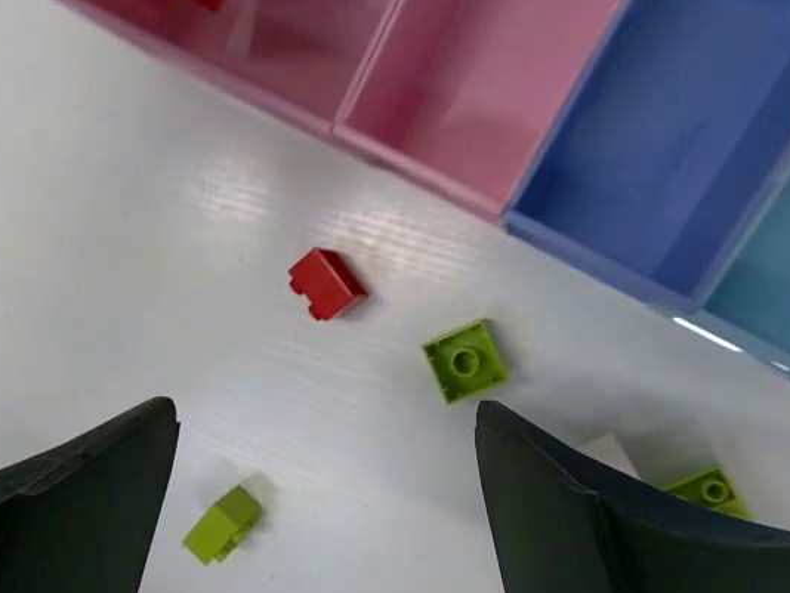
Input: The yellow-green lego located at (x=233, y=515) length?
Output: 42 mm.
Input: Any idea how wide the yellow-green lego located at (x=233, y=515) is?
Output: 25 mm.
